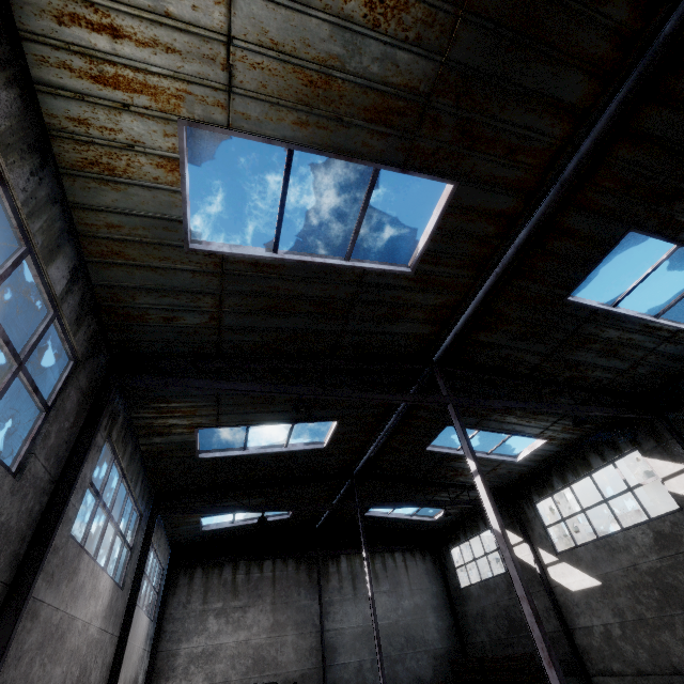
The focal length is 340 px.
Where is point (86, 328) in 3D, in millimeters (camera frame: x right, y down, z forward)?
(-4423, -231, 5910)

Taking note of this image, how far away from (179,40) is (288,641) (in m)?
22.8

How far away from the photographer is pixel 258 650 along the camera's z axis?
16641 millimetres

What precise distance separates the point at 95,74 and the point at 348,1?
10.2 feet

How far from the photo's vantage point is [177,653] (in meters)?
15.9

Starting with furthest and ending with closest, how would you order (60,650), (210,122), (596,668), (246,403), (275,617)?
(275,617) > (596,668) > (246,403) > (60,650) > (210,122)

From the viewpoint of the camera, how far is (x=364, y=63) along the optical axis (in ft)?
14.7

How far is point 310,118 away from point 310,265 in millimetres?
2489

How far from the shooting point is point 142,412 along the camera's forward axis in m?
8.93

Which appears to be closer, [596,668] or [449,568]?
[596,668]

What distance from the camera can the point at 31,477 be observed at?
4.77 metres

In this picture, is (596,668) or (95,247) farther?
(596,668)

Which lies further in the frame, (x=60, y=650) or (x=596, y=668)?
(x=596, y=668)

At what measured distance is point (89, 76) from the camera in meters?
4.02

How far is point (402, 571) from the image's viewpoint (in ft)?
68.1

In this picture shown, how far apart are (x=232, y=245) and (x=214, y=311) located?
1521 mm

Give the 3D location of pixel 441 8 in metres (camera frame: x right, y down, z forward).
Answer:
(1.24, -4.14, 4.24)

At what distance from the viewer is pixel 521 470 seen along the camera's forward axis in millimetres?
15555

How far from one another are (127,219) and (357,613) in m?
21.9

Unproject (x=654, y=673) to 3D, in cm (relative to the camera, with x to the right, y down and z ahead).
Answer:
(980, 1041, 1073)

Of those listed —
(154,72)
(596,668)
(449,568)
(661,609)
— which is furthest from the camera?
(449,568)

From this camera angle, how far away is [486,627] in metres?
17.5

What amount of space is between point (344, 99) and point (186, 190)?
2.64 m
